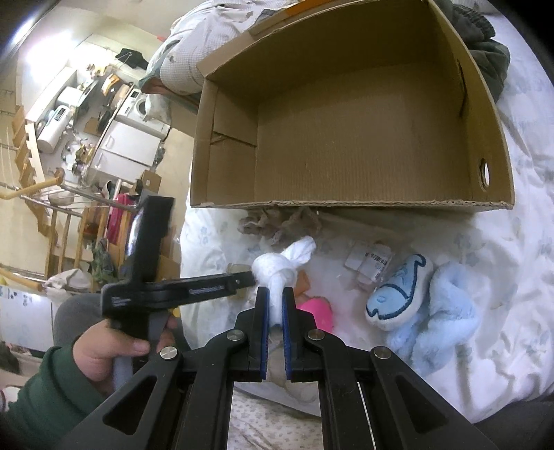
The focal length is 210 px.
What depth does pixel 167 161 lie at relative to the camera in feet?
6.684

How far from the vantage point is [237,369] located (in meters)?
0.062

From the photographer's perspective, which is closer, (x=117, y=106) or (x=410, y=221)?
(x=410, y=221)

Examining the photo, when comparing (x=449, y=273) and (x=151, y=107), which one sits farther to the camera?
(x=151, y=107)

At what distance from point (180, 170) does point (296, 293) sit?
182.2cm

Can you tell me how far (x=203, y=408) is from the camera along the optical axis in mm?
40

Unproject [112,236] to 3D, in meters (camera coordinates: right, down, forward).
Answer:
(-1.471, -0.033, 1.505)

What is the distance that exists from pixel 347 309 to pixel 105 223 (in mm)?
2079

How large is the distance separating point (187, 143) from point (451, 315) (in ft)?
7.037

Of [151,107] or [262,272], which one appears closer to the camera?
[262,272]

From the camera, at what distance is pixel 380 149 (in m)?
0.186

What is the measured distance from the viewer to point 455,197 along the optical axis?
0.141 metres

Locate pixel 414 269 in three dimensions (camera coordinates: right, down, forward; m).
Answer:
(0.098, 0.021, 0.126)

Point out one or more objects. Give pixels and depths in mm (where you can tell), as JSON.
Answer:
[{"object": "pink soft toy", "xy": [317, 309]}, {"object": "dark garment", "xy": [485, 45]}, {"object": "blue whale plush", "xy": [398, 294], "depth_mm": 123}, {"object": "light blue fluffy cloth", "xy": [446, 322], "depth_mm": 93}, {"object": "knotted white cloth", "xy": [282, 268], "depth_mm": 135}]

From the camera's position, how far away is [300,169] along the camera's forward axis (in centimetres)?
24.8

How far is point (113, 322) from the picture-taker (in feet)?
0.383

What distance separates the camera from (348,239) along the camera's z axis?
20.1cm

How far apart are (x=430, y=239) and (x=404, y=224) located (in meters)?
0.027
